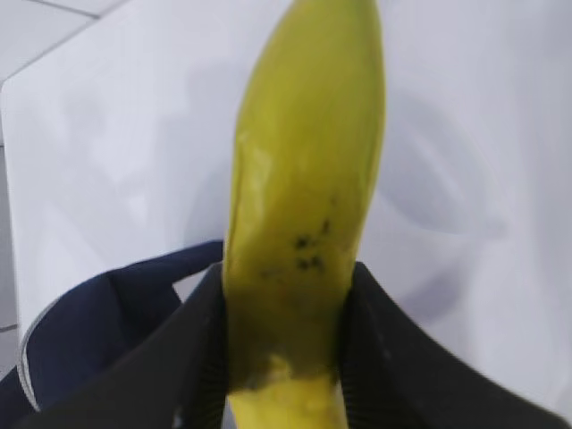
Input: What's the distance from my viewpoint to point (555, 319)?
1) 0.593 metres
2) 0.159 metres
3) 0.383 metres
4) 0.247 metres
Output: 4) 0.247 metres
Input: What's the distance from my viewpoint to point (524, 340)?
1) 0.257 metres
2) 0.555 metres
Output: 1) 0.257 metres
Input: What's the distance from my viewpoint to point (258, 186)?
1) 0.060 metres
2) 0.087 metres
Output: 2) 0.087 metres
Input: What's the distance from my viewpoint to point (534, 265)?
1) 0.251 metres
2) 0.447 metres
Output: 1) 0.251 metres
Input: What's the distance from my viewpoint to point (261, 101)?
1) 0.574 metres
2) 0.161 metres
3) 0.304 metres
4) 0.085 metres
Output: 4) 0.085 metres
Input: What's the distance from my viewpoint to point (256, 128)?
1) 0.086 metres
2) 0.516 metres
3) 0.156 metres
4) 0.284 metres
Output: 1) 0.086 metres
